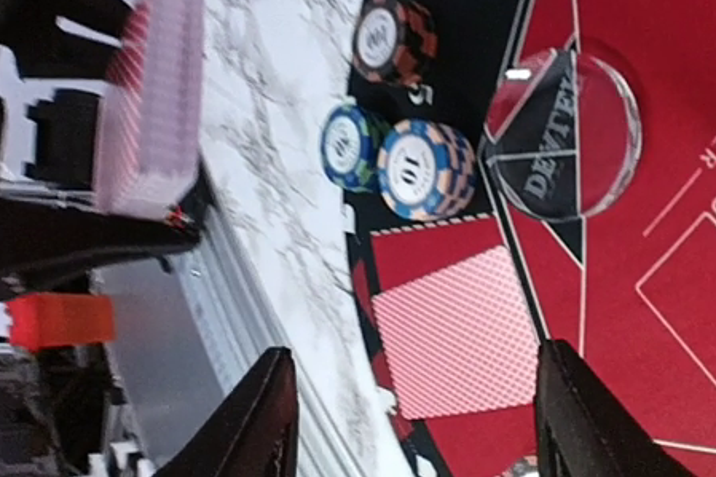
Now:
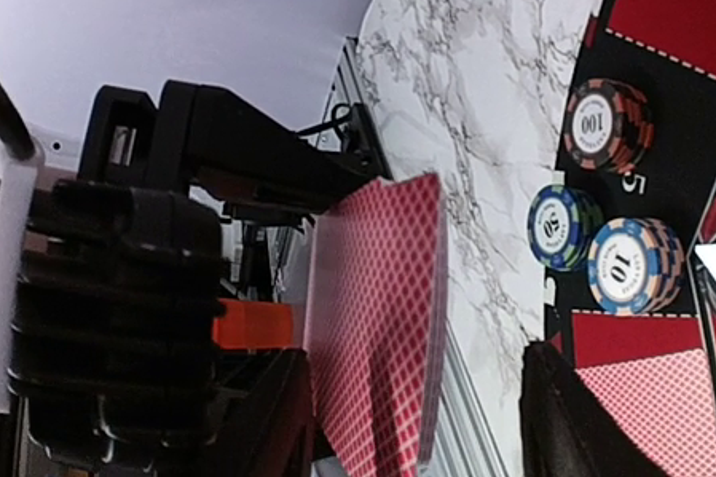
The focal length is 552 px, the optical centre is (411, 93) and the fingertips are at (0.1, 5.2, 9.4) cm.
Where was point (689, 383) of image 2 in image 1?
[496, 284]
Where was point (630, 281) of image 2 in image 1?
[421, 181]
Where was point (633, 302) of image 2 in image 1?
[426, 202]
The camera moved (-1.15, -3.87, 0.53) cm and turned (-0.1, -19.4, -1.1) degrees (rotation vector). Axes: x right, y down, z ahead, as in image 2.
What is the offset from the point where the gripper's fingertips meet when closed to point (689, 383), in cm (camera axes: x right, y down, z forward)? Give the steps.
Same point in image 1: (496, 284)
Lens distortion: too large to triangulate
Depth ≈ 17.7 cm
Right of the camera ≈ 10.9 cm
Down from the camera ≈ 11.4 cm
From the fingertips = (right, down, depth) − fingertips = (10.9, 11.4, 17.7) − (0.1, 5.2, 9.4) = (10.8, 6.2, 8.3) cm
Would closing now pinch that exact spot? no
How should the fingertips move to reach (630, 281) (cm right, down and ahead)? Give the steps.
Same point in image 1: (421, 181)
Lens distortion: too large to triangulate
Depth ≈ 19.5 cm
Right of the camera ≈ 8.6 cm
Down from the camera ≈ 7.3 cm
From the fingertips = (right, down, depth) − fingertips = (8.6, 7.3, 19.5) − (0.1, 5.2, 9.4) = (8.5, 2.1, 10.1) cm
Would closing now pinch that exact spot? no
